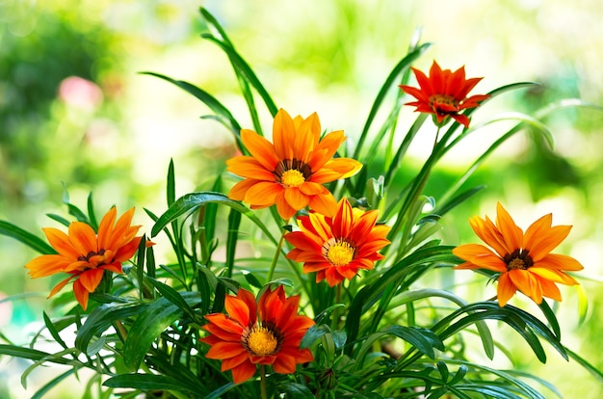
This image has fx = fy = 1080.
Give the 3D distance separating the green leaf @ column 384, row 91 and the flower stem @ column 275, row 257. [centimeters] 16.7 centimetres
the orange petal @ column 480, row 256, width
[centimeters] 1.0 centimetres
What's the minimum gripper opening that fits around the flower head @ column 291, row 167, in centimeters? 7.1 centimetres
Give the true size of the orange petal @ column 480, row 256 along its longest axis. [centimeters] 2.8 centimetres
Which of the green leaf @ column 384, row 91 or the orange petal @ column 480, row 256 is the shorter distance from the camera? The orange petal
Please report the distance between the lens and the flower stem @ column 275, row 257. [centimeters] 61.8 centimetres
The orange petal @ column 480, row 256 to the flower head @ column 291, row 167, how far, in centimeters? 11.5 centimetres
